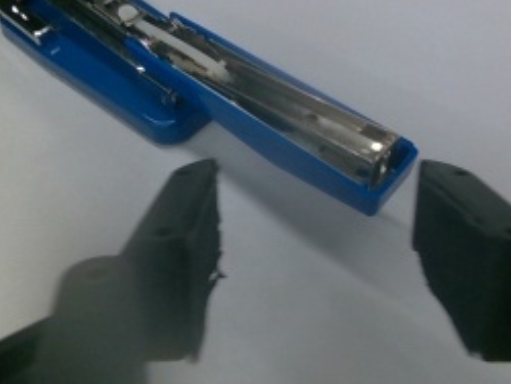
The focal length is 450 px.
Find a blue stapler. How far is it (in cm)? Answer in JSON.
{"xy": [170, 78], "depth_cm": 16.4}
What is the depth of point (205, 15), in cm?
23.1
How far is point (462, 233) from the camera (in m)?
0.076
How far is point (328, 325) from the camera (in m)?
0.135
